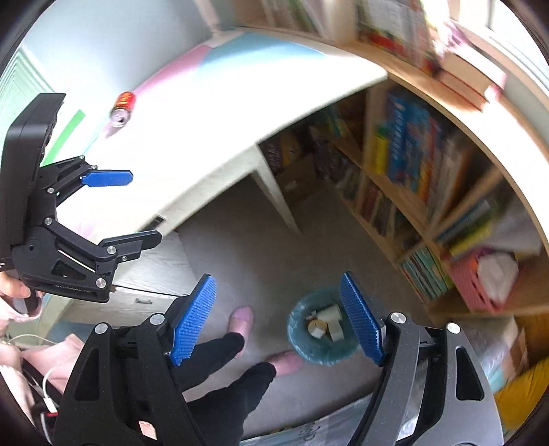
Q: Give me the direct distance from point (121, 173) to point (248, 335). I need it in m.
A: 0.895 m
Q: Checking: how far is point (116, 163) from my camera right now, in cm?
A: 33.0 cm
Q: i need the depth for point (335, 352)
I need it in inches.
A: 23.1 in
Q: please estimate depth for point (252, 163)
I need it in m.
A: 0.443 m
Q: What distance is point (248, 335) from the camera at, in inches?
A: 34.0 in
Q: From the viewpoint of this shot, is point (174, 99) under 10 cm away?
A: no
